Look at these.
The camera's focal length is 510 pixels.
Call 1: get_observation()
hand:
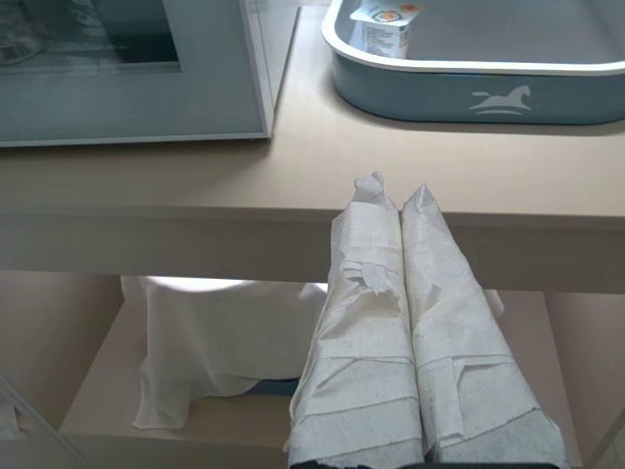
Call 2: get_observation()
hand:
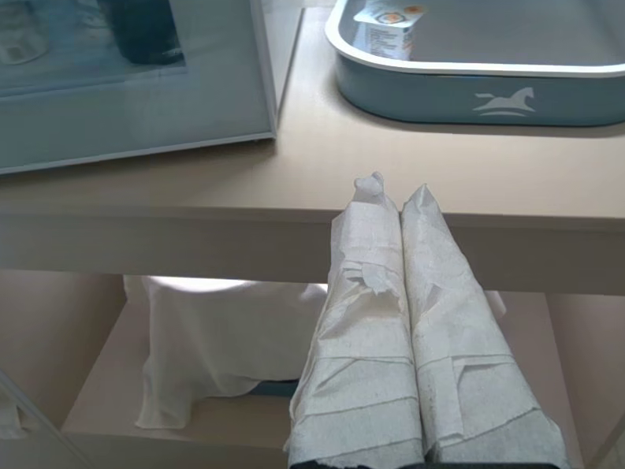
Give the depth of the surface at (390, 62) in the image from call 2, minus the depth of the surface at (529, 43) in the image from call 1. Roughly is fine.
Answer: -0.12 metres.
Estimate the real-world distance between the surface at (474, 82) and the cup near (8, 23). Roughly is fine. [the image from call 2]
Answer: 0.38 metres.
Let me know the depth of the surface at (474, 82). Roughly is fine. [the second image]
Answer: 0.45 metres.
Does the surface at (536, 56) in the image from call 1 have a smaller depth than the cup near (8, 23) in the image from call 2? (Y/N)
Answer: N.
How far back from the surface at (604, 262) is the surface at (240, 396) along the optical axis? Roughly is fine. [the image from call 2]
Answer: 0.42 metres.
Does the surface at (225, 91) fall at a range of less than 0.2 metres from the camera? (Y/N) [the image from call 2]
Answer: N.
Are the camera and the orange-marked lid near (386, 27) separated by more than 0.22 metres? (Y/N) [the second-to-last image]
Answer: Y.
